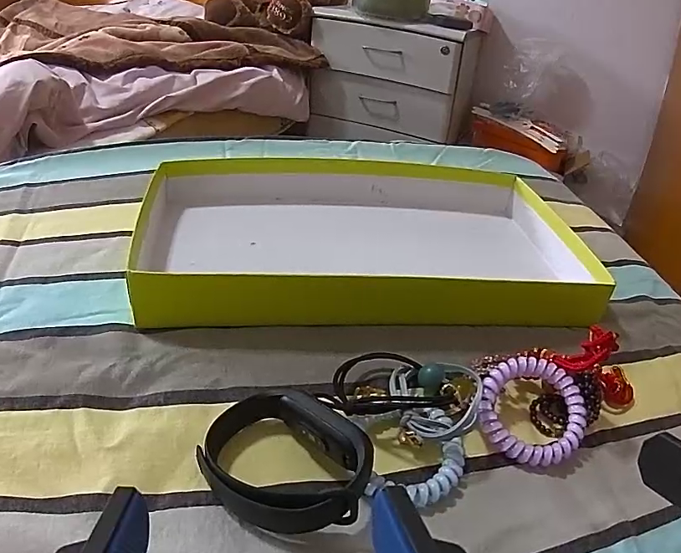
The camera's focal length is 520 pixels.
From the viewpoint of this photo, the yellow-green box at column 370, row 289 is 25.6 centimeters away.
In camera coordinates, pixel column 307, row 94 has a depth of 131.9 centimeters.
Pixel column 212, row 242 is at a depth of 32.4 centimeters.
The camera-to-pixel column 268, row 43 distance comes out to 129.8 centimeters.
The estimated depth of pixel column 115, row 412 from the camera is 20.0 centimeters.
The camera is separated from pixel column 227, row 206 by 36.6 centimeters.
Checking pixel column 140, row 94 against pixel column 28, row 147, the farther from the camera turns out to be pixel column 140, row 94.
